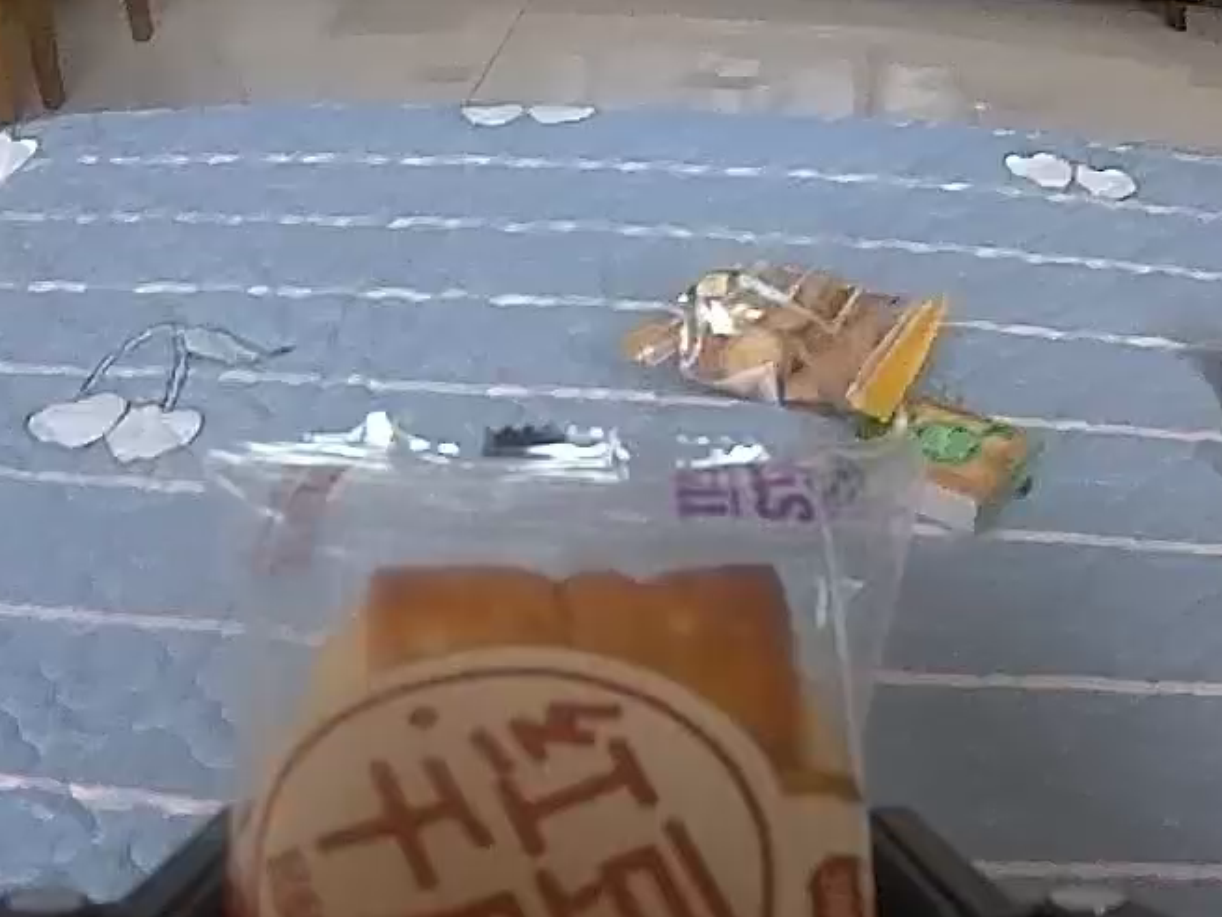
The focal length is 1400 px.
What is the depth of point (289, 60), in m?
2.202
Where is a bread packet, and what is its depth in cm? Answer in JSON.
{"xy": [554, 847], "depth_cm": 10.6}
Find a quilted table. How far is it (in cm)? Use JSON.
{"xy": [23, 548], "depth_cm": 40.7}
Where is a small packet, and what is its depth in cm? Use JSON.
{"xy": [964, 455], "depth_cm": 41.8}
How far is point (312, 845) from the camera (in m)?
0.107
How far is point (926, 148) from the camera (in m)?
0.643
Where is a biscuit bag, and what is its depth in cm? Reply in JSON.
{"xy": [777, 334], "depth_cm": 44.1}
